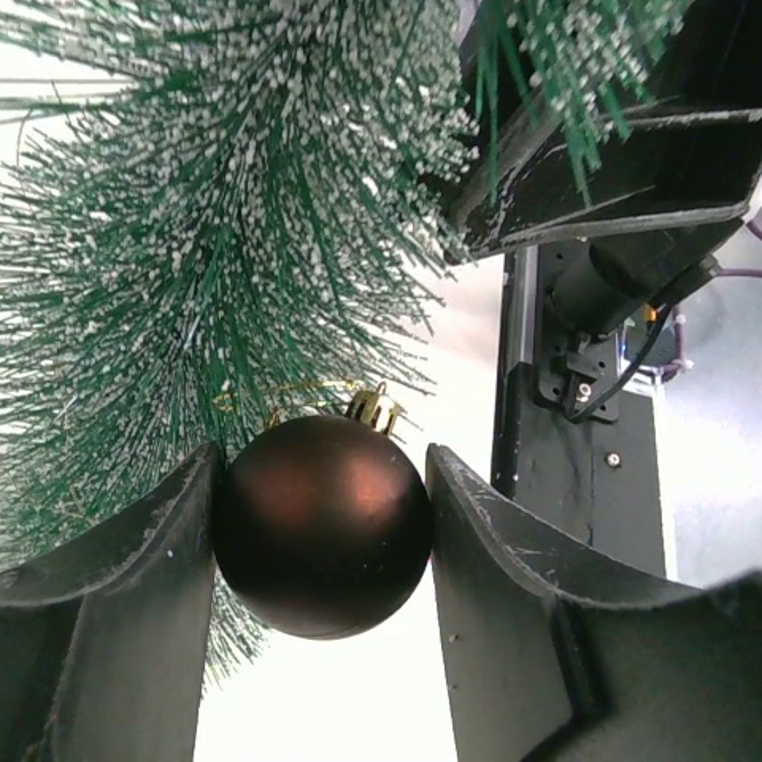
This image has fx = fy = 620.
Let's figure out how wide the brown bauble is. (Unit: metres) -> 0.045 metres.
